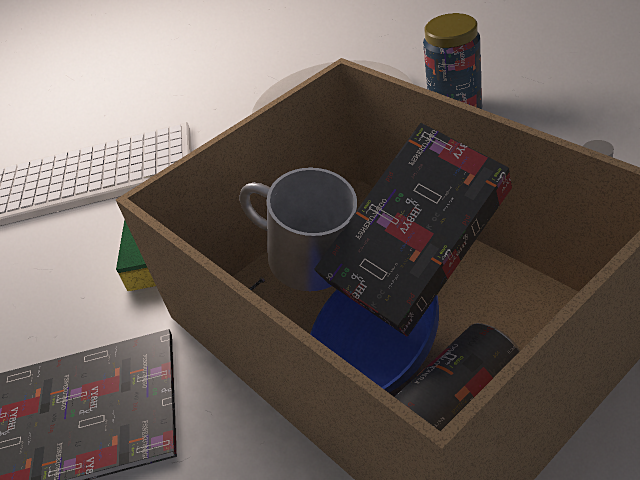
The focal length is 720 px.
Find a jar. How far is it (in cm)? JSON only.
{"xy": [454, 58], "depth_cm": 89.4}
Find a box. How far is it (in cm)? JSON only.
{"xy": [415, 227], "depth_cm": 61.7}
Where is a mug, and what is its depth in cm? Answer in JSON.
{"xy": [301, 211], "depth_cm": 72.1}
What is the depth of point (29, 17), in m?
1.520
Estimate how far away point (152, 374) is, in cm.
72.7
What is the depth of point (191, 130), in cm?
107.5
